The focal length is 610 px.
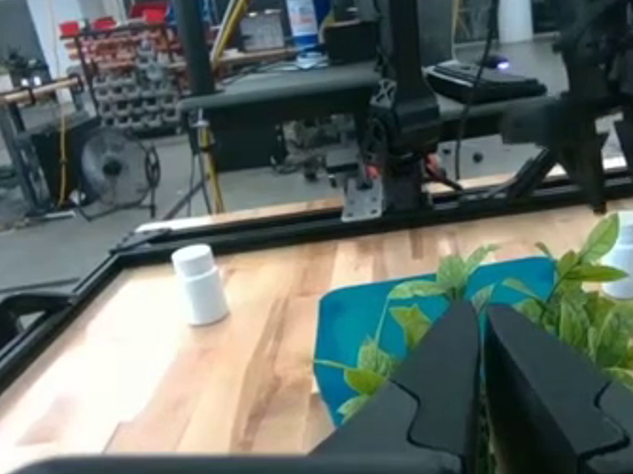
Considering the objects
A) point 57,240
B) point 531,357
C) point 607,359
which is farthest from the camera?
point 57,240

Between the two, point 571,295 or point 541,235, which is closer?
point 571,295

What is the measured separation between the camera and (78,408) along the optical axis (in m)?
0.55

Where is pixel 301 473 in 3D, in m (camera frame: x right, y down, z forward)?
(-0.001, 0.013, 0.036)

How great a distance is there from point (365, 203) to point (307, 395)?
388 millimetres

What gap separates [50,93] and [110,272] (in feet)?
11.34

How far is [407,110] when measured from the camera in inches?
27.24

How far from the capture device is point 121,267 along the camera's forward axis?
0.82 metres

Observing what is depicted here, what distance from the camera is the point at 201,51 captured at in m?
1.12

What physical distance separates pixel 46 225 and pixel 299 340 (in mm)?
3563

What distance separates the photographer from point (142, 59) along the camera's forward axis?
152.36 inches

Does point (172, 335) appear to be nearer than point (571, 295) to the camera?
No

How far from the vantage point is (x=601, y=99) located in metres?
0.42

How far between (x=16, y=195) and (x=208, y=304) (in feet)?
12.85

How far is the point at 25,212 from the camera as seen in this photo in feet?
13.08

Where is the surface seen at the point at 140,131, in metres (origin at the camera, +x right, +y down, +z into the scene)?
(-1.051, -0.651, 3.973)

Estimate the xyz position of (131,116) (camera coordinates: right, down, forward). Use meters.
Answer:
(-1.101, -0.739, 3.952)

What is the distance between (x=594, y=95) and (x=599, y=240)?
19.7 centimetres

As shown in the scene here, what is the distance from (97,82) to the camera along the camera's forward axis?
12.752 ft

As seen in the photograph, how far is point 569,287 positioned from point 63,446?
410 millimetres

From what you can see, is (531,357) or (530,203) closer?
(531,357)

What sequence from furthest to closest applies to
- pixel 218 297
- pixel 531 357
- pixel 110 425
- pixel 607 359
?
pixel 218 297 → pixel 110 425 → pixel 607 359 → pixel 531 357

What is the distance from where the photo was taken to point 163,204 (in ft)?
12.20
